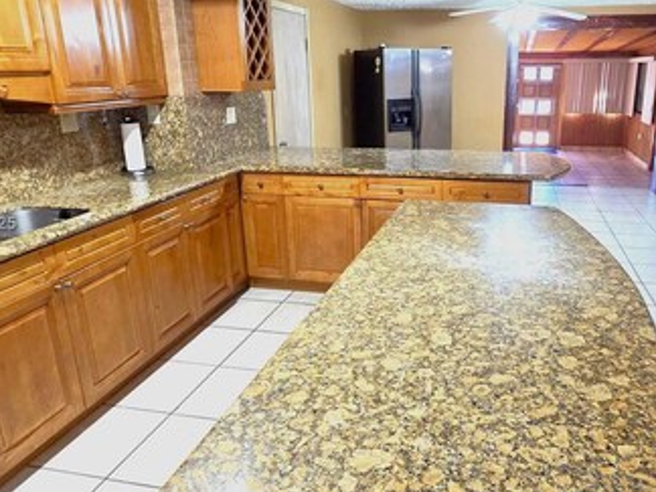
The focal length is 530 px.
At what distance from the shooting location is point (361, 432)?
0.92 m

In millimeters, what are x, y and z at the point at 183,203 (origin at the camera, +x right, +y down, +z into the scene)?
(-734, -232, 2936)

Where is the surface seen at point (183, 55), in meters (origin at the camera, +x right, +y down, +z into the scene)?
(-0.82, -1.13, 3.24)

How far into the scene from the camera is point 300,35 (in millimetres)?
4919

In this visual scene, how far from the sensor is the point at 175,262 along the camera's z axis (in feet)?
9.58

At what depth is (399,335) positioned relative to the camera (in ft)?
4.01

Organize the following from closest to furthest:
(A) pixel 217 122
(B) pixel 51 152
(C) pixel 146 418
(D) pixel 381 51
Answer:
(C) pixel 146 418 → (B) pixel 51 152 → (A) pixel 217 122 → (D) pixel 381 51

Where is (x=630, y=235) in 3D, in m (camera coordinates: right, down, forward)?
(2.75, -0.09, 4.46)

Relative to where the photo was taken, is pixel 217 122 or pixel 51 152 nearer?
pixel 51 152

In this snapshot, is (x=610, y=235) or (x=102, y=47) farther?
(x=610, y=235)

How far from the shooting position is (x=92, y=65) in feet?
8.78

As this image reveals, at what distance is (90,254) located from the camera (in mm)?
2355

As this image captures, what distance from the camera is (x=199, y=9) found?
3.22 meters

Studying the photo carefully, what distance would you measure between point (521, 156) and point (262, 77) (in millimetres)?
1825

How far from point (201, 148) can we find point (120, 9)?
3.06ft

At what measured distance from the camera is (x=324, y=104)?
18.3 ft

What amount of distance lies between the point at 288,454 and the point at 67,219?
1843 millimetres

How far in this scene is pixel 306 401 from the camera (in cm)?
102

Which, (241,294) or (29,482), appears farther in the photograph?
(241,294)

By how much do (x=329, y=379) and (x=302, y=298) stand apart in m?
2.52

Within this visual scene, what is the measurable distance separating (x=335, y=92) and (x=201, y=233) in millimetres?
3244

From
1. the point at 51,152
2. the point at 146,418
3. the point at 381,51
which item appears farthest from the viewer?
the point at 381,51

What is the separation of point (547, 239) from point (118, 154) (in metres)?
2.61
